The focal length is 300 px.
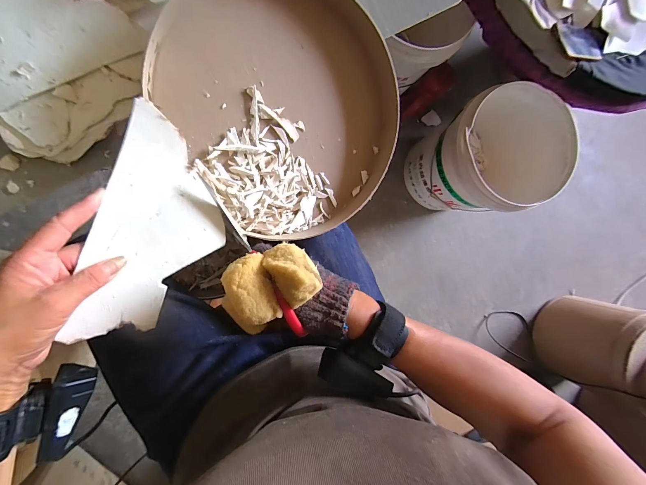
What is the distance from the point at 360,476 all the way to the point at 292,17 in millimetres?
443

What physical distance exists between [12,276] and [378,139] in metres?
0.419

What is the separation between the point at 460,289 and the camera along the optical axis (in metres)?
1.012

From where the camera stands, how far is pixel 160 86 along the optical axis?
1.038ft

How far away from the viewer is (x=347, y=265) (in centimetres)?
42.9

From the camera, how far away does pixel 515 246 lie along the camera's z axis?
3.459 ft

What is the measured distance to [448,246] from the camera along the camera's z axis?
1.013m

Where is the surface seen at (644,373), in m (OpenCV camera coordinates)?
(0.796, 0.322, 0.780)

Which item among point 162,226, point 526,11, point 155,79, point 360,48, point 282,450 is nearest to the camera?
point 282,450

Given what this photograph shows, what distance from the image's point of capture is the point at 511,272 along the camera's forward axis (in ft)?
3.382

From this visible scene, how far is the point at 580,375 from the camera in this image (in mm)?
892

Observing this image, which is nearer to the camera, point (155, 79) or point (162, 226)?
point (162, 226)

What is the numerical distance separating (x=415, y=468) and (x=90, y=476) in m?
0.969

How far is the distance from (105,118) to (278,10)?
0.768 ft

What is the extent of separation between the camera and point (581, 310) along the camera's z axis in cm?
90.1

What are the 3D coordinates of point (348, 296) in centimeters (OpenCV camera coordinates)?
(2.3, 5.1, 28.4)

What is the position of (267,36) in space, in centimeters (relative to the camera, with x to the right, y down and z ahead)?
(-6.7, -24.6, 34.5)

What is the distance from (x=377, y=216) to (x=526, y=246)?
54.0 cm

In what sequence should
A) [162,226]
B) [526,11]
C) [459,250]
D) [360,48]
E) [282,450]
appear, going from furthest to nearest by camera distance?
[459,250], [526,11], [360,48], [162,226], [282,450]

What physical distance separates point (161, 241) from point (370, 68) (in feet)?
1.087

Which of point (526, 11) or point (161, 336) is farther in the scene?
point (526, 11)

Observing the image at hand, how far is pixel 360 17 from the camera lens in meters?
0.354

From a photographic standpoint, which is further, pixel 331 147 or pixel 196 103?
pixel 331 147
